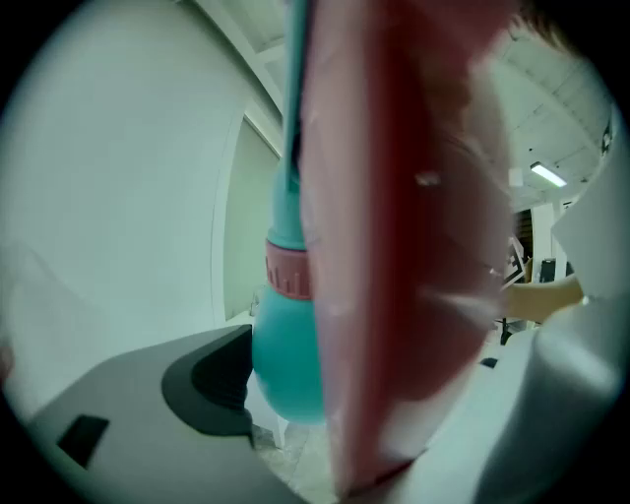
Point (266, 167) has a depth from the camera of 131.7 cm.
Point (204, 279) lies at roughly 68.0 cm from the camera.
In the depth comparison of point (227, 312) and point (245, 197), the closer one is point (227, 312).
